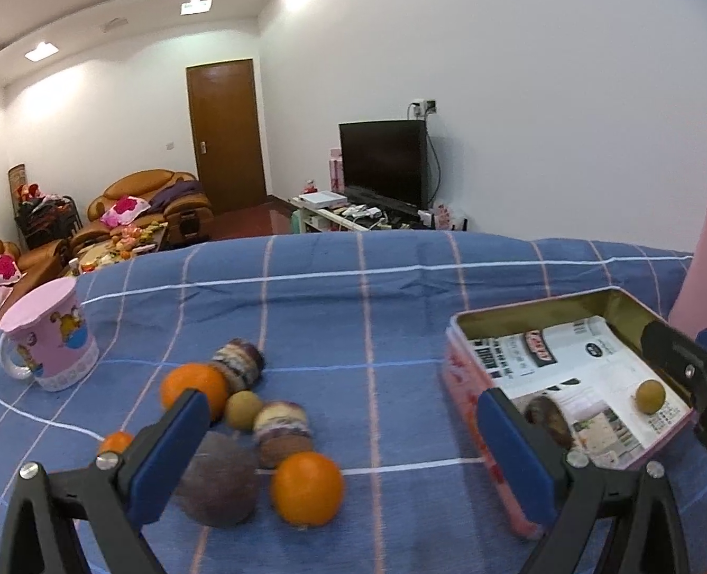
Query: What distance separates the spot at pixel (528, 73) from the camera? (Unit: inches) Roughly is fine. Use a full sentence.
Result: In this image, the depth of the spot at pixel (528, 73) is roughly 36 inches.
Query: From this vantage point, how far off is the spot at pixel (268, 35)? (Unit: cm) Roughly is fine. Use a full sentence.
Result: The z-distance from the camera to the spot at pixel (268, 35) is 297 centimetres.
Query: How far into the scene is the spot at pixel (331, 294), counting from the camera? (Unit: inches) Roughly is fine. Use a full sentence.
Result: In camera coordinates, the spot at pixel (331, 294) has a depth of 11 inches.
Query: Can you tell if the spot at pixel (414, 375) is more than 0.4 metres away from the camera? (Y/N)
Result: N
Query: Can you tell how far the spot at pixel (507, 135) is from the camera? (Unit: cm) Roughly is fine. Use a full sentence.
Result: The spot at pixel (507, 135) has a depth from the camera of 112 centimetres.
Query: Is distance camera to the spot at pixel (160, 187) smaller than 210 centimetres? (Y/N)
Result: N
